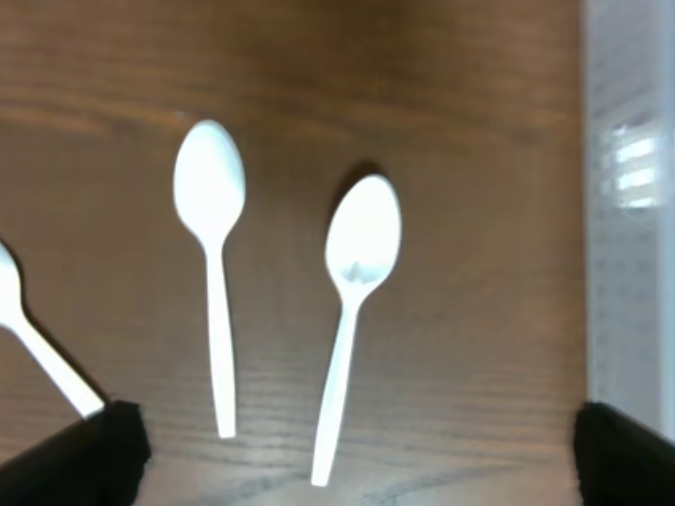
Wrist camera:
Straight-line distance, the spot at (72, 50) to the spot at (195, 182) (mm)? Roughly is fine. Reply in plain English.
The spot at (195, 182) lies at a distance from the spot at (72, 50) of about 100 millimeters.
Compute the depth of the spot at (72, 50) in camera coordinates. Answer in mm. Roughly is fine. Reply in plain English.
The camera depth at the spot at (72, 50) is 283 millimeters.
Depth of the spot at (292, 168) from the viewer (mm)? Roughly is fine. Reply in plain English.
The spot at (292, 168) has a depth from the camera of 287 millimeters.
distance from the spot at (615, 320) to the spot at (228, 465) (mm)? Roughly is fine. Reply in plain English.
The real-world distance between the spot at (615, 320) and the spot at (228, 465) is approximately 218 millimeters.
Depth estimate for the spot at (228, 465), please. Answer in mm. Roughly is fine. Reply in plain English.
The image puts the spot at (228, 465) at a depth of 284 millimeters.
